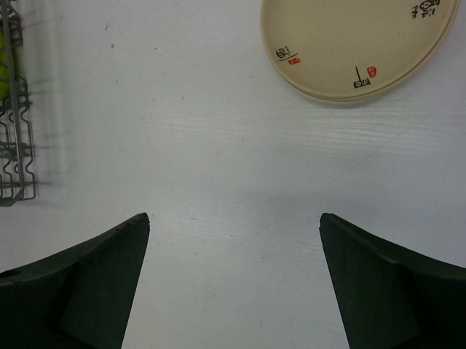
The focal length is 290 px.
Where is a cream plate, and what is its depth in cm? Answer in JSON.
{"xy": [338, 50], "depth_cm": 26.5}
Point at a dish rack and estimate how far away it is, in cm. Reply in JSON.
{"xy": [18, 185], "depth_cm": 47.7}
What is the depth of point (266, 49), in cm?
27.4
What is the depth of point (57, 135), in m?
0.43
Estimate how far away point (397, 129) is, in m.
0.26
